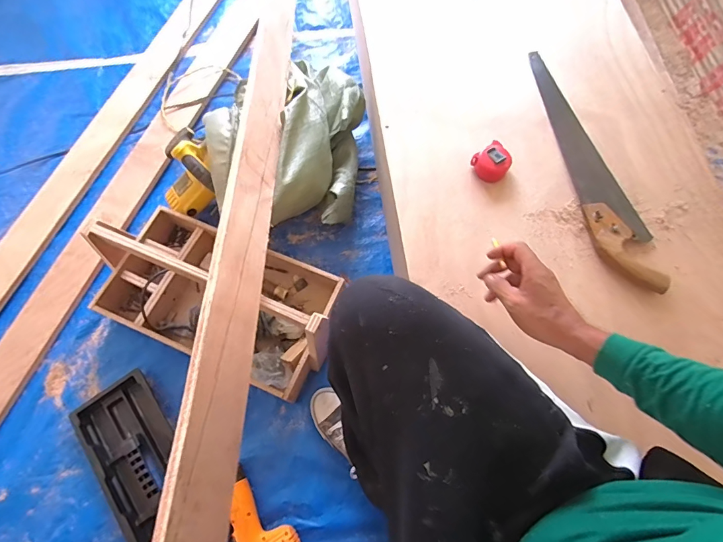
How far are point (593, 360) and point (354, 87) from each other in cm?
77.3

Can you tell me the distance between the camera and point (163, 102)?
1.069 metres

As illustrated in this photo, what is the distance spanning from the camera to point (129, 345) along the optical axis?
0.871m

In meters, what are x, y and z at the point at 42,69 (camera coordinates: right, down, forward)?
(-0.912, -0.574, 1.142)

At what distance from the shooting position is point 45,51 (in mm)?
1171

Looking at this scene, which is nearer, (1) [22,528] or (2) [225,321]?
(2) [225,321]

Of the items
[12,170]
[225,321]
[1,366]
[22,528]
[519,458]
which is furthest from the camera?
[12,170]

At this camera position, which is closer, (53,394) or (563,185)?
(563,185)

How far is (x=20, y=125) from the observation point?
3.517 feet

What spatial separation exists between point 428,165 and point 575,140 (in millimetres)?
291

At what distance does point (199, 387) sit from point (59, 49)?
124.3cm

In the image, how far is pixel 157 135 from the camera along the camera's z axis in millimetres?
1035

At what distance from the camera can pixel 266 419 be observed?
811 mm

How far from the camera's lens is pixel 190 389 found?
0.502 meters

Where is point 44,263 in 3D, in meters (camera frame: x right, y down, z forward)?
(-0.745, -0.017, 0.928)

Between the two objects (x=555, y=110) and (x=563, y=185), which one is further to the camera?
(x=555, y=110)

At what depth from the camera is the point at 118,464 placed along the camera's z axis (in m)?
0.773

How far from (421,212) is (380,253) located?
0.223 meters

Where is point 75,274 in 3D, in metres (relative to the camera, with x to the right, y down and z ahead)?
(-0.659, 0.010, 0.906)

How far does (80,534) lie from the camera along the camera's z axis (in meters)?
0.730

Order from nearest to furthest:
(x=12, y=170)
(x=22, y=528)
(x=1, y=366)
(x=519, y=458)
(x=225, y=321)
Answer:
(x=519, y=458), (x=225, y=321), (x=22, y=528), (x=1, y=366), (x=12, y=170)

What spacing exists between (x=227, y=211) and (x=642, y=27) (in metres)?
1.315

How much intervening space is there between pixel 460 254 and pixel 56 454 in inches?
34.64
